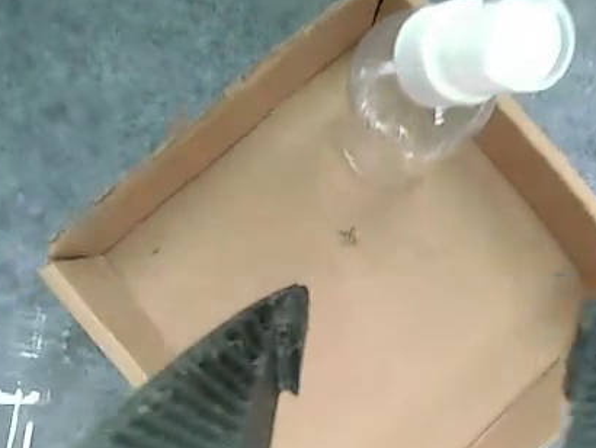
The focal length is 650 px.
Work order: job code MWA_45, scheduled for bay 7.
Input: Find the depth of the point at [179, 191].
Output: 25.9 cm
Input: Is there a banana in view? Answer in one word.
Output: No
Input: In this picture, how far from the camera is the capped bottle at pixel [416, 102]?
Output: 15.9 cm
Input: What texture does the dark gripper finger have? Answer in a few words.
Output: Ridged, with parallel ribs
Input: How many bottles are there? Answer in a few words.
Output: Just one bottle
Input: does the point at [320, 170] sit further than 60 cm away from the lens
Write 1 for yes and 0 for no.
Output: 0
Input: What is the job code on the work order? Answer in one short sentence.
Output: The job code is MWA_45.
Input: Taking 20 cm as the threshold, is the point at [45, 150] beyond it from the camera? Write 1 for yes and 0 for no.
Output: 1
